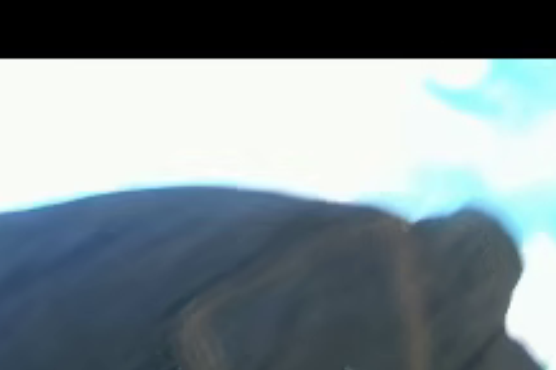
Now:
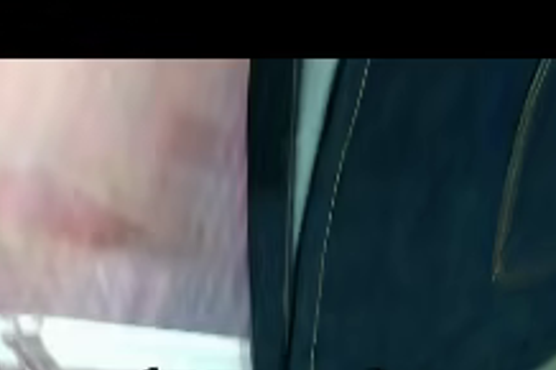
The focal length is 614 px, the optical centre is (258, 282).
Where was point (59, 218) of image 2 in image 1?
out of view
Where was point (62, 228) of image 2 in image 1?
out of view
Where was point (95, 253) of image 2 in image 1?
out of view
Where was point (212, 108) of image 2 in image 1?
out of view
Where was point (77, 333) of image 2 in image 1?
out of view
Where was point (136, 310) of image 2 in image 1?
out of view
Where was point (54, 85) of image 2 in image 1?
out of view
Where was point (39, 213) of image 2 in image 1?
out of view
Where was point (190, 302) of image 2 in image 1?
out of view
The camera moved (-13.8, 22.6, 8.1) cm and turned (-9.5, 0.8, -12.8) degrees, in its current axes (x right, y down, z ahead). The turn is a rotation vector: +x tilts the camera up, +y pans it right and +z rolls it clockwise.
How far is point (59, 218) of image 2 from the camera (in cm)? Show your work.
In image 1: out of view, so can't triangulate
Estimated depth ≈ 17.9 cm
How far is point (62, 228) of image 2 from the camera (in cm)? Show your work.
In image 1: out of view, so can't triangulate
Estimated depth ≈ 18.0 cm
